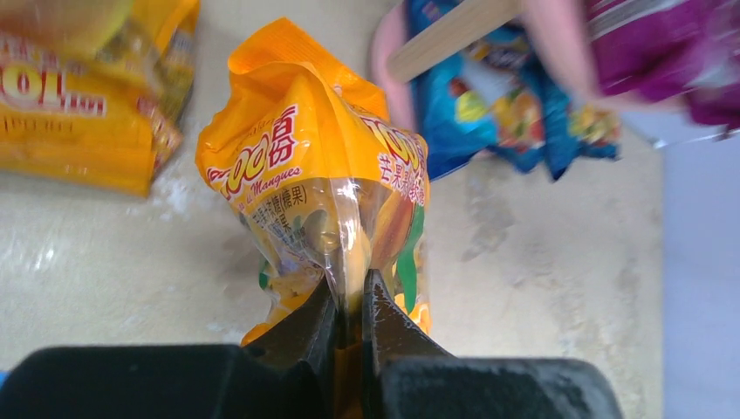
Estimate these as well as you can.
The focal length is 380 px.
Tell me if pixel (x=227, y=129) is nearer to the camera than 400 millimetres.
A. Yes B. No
A
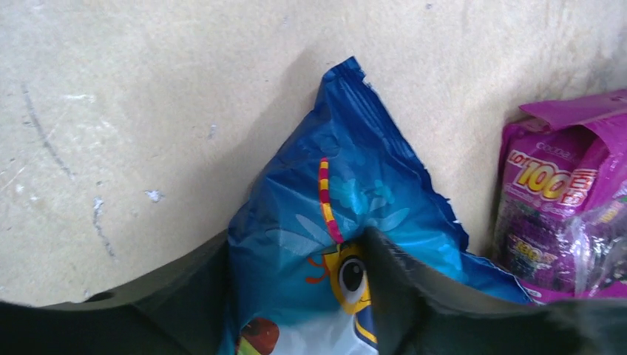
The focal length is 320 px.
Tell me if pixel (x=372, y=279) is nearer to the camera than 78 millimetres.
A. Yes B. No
B
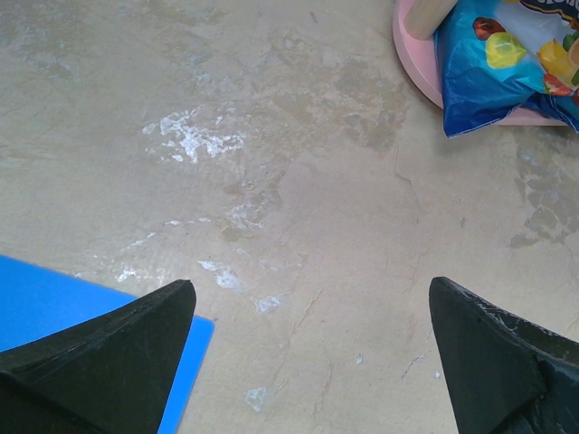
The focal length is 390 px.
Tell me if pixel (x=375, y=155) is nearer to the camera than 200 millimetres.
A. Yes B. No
B
